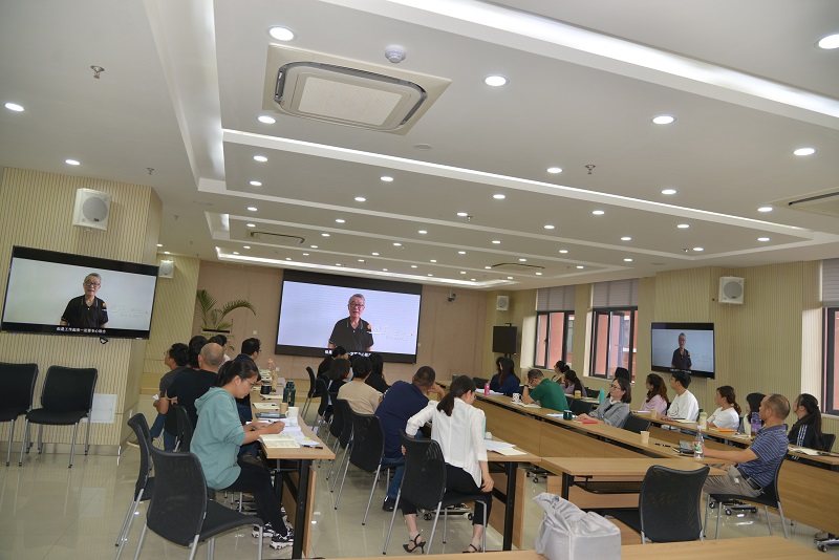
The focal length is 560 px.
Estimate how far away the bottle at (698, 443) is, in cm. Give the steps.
Opposite edges: (699, 427), (699, 458)
True size ≈ 23.9 cm
Size in the image = 458 - 427 = 31 px
Depth = focal length · true size / size in the image = 560 · 23.9 / 31 = 431.7 cm
